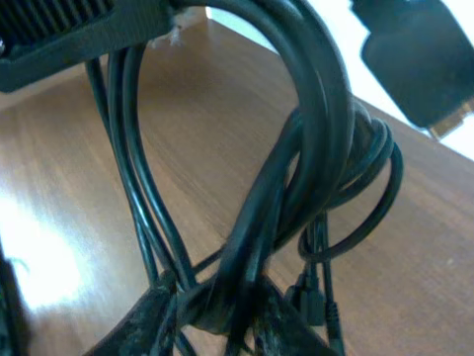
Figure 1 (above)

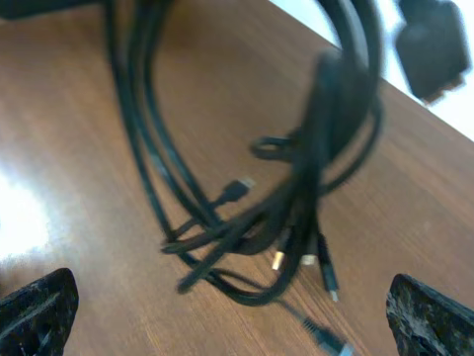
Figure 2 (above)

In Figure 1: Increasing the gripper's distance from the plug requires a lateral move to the left.
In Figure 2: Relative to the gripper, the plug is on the right.
